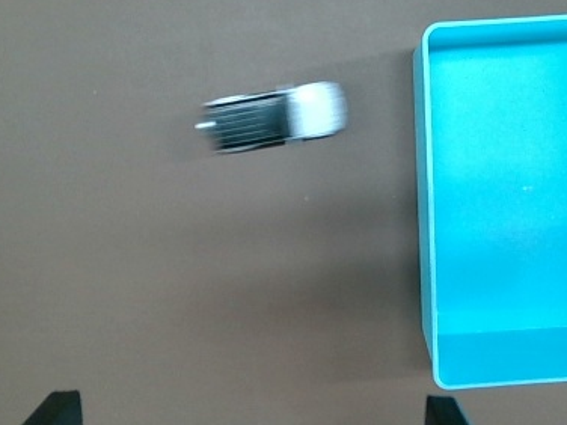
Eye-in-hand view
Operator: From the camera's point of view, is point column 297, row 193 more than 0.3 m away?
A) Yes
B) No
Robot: A) Yes
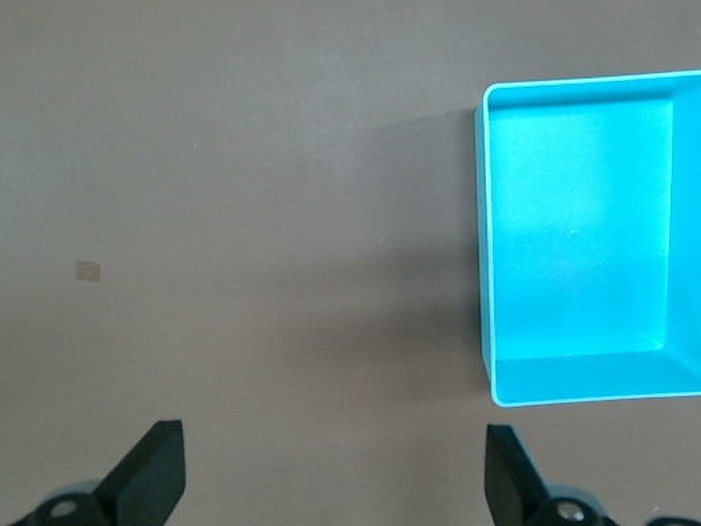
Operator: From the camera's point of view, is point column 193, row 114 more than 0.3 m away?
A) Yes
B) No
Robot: A) Yes
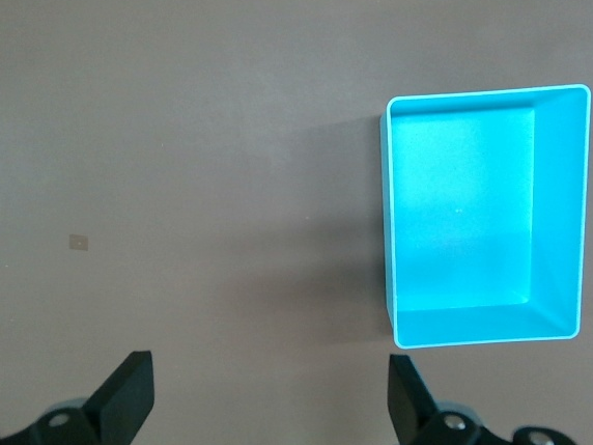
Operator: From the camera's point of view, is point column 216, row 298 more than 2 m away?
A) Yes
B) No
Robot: B) No
